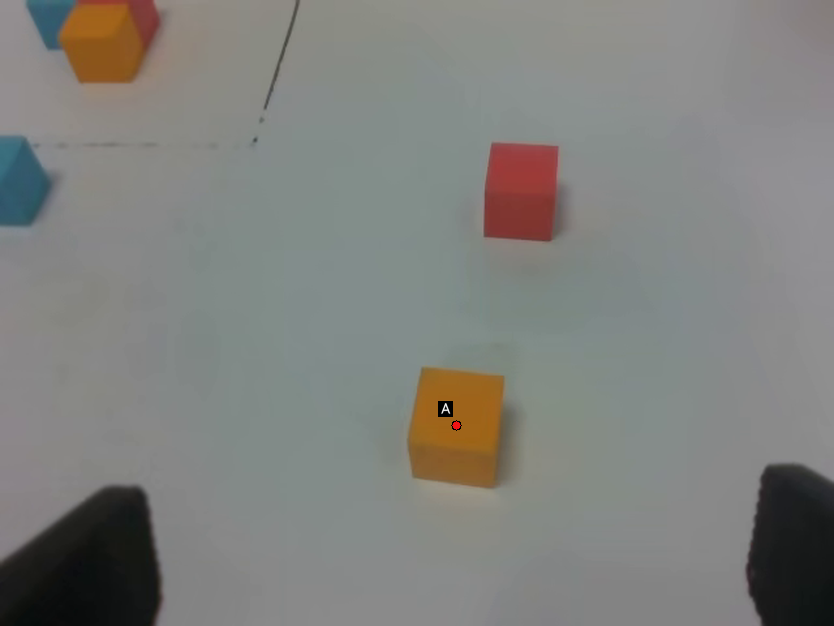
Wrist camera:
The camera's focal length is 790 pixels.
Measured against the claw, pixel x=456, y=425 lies right.
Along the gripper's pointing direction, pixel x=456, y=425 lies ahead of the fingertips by 20.9 centimeters.
